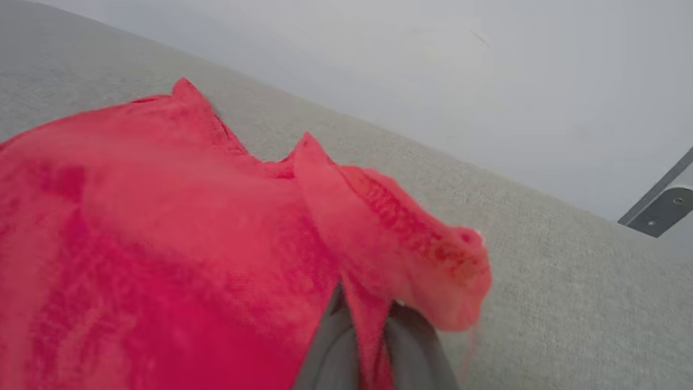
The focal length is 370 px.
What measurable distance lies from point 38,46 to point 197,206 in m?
0.30

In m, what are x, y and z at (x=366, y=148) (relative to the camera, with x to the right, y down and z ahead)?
(0.016, -0.039, 0.308)

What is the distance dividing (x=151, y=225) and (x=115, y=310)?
0.05 meters

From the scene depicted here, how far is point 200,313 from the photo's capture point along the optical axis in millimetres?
197

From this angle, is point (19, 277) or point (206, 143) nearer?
point (19, 277)

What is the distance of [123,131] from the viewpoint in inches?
11.20

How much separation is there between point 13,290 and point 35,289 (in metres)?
0.01

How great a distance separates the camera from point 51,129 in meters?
0.27

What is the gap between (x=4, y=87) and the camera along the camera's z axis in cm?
32.8

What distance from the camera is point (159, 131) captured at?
0.29 m

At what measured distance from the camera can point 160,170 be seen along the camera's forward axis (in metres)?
0.25

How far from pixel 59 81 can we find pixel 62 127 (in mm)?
94

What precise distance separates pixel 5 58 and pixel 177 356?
0.37 meters

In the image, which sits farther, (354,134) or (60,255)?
(354,134)

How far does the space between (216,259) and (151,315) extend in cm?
4.1

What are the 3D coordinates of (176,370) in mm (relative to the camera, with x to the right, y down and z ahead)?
(-79, 81, 177)

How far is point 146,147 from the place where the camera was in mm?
275

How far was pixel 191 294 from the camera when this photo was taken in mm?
206

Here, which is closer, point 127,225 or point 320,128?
point 127,225

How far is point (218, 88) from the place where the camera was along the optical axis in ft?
1.16

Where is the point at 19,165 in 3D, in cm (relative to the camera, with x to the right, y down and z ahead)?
(-20.9, -1.9, 24.5)
